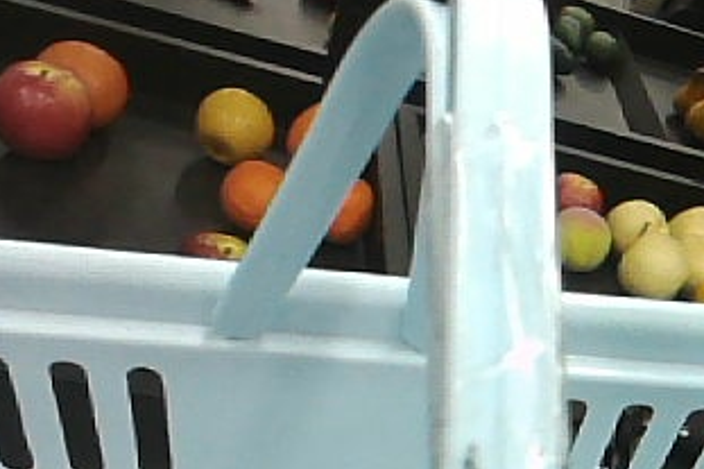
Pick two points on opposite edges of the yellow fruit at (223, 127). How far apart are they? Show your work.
Real span: about 8.4 cm
Edges: (195, 134), (272, 115)
Span in pixels = sqrt((272 - 195)^2 + (134 - 115)^2) = 79 px
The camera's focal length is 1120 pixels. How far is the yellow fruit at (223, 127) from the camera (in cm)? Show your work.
Depth = focal length * real span / span in pixels = 1120 * 8.4 / 79 = 119.1 cm
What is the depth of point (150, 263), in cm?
23.8
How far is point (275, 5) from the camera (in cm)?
174.3
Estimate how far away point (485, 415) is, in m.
0.12
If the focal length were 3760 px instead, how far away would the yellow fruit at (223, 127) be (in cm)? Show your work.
Depth = focal length * real span / span in pixels = 3760 * 8.4 / 79 = 399.8 cm
